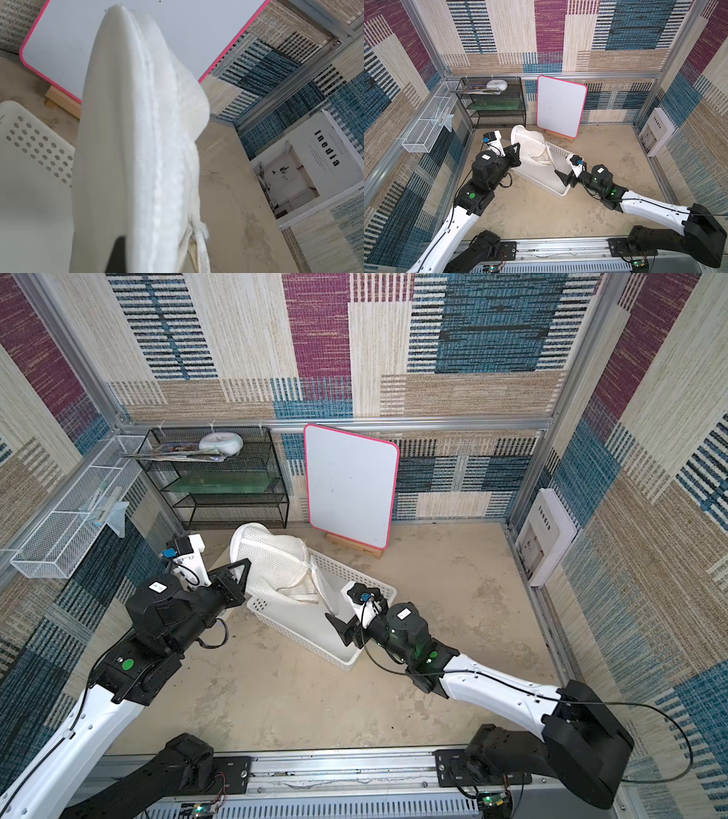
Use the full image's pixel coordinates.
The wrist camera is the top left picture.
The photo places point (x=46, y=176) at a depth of 460mm.
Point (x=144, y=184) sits 78mm from the camera.
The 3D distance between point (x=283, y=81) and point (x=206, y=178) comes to 375mm.
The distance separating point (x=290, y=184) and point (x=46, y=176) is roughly 647mm.
